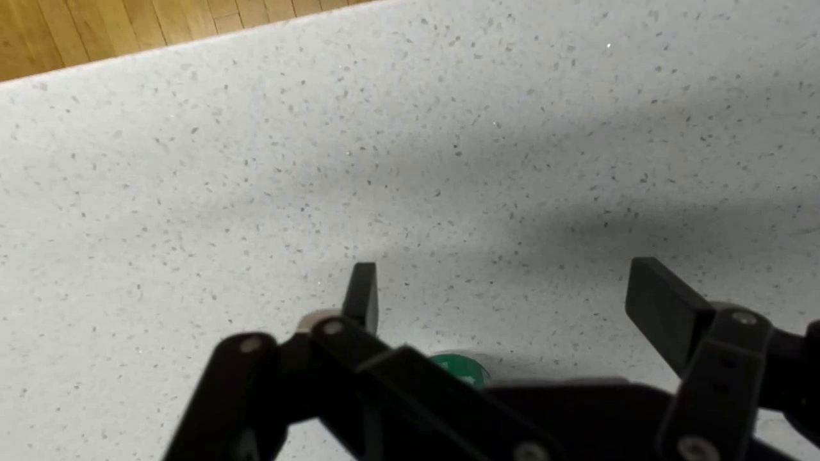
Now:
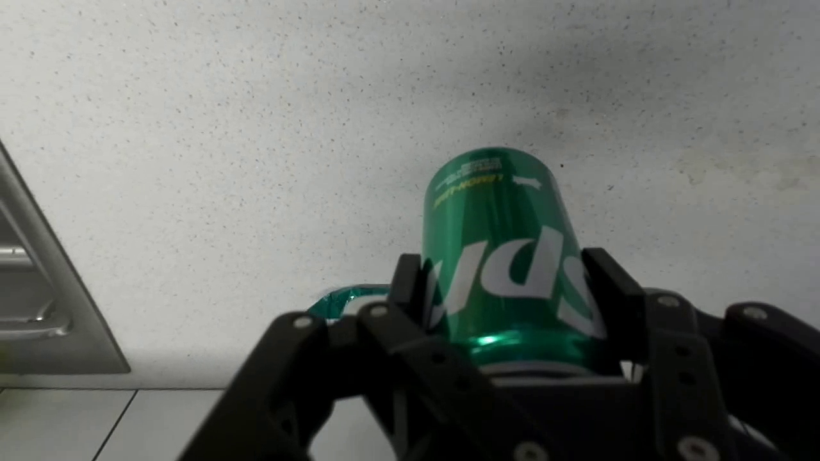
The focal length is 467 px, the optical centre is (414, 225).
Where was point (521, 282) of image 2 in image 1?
moved
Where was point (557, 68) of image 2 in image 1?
[785, 287]
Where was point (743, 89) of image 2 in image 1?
out of view
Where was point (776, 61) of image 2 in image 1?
out of view
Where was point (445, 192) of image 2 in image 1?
moved
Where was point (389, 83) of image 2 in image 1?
[541, 345]
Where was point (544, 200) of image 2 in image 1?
moved
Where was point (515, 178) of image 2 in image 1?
moved
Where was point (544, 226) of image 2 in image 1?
moved
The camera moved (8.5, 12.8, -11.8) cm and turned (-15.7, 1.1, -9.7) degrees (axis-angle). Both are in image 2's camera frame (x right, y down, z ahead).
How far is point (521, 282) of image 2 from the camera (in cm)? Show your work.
Same point in image 1: it moved, so can't triangulate
Depth by eye ≈ 12.9 cm
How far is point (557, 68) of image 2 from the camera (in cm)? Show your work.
Same point in image 1: (785, 287)
Lens distortion: small
Without the rotation = (785, 287) rotated by (15.7, -1.1, 9.7) degrees = (760, 218)
Parallax in x = 760 − 557 = 203 px
Pixels from centre = 760 − 414 = 346 px
Depth = (focal length × move right − pixels from centre × move ahead) ÷ parallax = (467 × 8.5 − 346 × (-11.8)) ÷ 203 = (3969.5 − (-4082.8)) ÷ 203 = 8052.3 ÷ 203 = 39.7 cm
